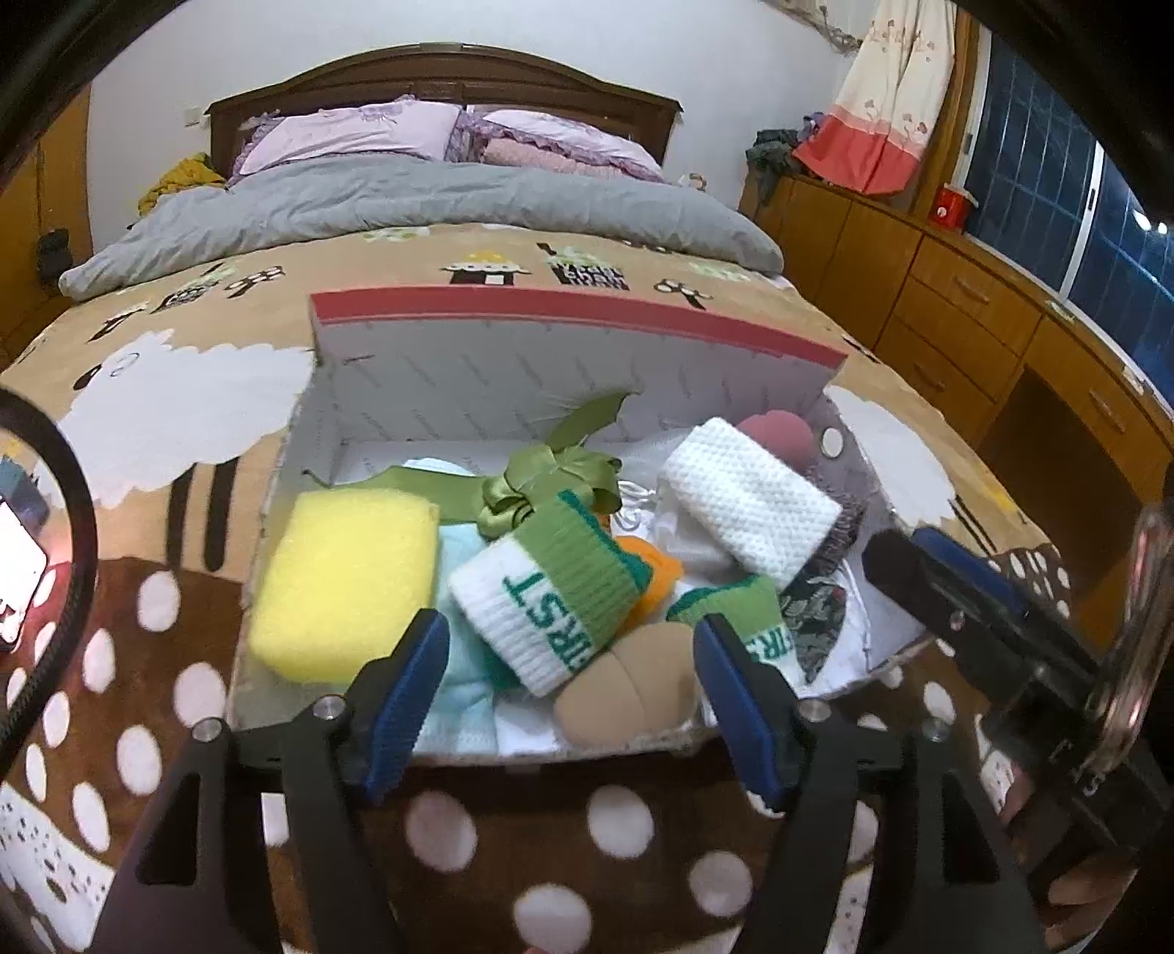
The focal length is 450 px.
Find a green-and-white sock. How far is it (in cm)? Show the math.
Location: (548, 594)
Endpoints: (490, 644), (610, 539)
Apparent size = sqrt((610 - 490)^2 + (644 - 539)^2) = 159 px
Real size: about 4.8 cm
Depth = focal length * real size / apparent size = 450 * 4.8 / 159 = 13.6 cm
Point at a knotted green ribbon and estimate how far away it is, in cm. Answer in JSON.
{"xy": [540, 472], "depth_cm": 17.2}
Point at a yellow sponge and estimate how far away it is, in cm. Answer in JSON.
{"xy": [348, 577], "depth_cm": 12.5}
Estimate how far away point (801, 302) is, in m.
0.73
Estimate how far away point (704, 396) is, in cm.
23.3
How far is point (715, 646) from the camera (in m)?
0.10
